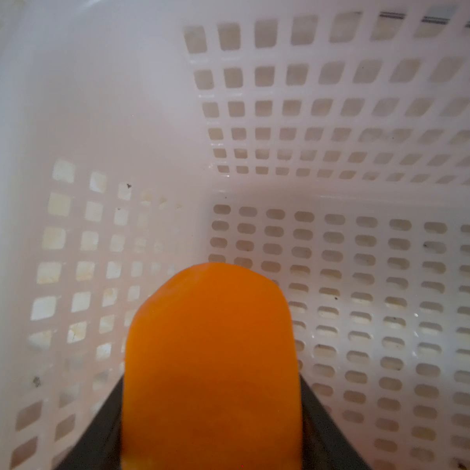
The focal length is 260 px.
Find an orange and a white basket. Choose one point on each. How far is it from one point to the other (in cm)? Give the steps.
Orange: at (244, 379), depth ≈ 6.5 cm
White basket: at (338, 145), depth ≈ 11.3 cm
Difference in the image plane ≈ 8.4 cm
Depth difference = 11.3 − 6.5 = 4.8 cm
Total distance = √(difference in the image plane² + depth difference²) = √(8.4² + 4.8²) = 9.7 cm
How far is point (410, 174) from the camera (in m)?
0.13
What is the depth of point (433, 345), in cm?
13.6
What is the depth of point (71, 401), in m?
0.10
